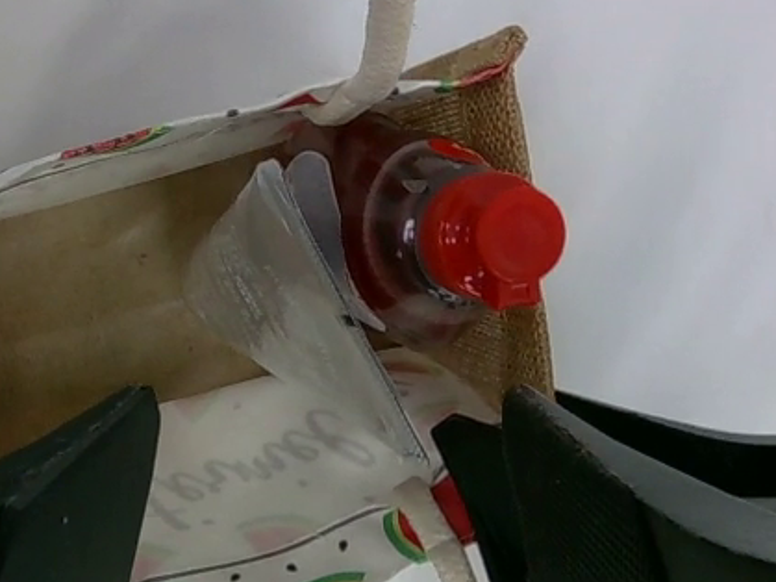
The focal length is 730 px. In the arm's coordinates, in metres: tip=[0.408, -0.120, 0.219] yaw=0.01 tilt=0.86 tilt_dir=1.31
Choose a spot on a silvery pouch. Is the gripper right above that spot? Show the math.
Silvery pouch: at (282, 306)
Spot straight below the gripper: (268, 370)
Gap right in the picture ~ -0.001 m
Gap up in the picture ~ 0.019 m
Picture right, in the arm's axes = (cos(yaw), sin(yaw)) = (cos(0.01), sin(0.01)) = (1.000, 0.010)
Picture up, in the arm's axes = (-sin(yaw), cos(yaw)) = (-0.010, 1.000)
Move = gap right * picture right + gap up * picture up = -0.001 * (1.000, 0.010) + 0.019 * (-0.010, 1.000) = (-0.001, 0.019) m
Goal = tip + move = (0.408, -0.120) + (-0.001, 0.019) = (0.407, -0.101) m
Distance to move = sqrt((-0.001)**2 + 0.019**2) = 0.019 m
Lined up (within 0.02 m)? 0.019 < 0.02, so yes
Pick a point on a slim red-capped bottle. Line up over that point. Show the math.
Slim red-capped bottle: at (467, 243)
Spot straight below the gripper: (268, 370)
Gap right in the picture ~ 0.032 m
Gap up in the picture ~ 0.034 m
Picture right, in the arm's axes = (cos(yaw), sin(yaw)) = (cos(0.01), sin(0.01)) = (1.000, 0.010)
Picture up, in the arm's axes = (-sin(yaw), cos(yaw)) = (-0.010, 1.000)
Move = gap right * picture right + gap up * picture up = 0.032 * (1.000, 0.010) + 0.034 * (-0.010, 1.000) = (0.032, 0.034) m
Goal = tip + move = (0.408, -0.120) + (0.032, 0.034) = (0.440, -0.086) m
Distance to move = sqrt(0.032**2 + 0.034**2) = 0.047 m
Lined up before the move (within 0.02 m)? 0.047 >= 0.02, so no
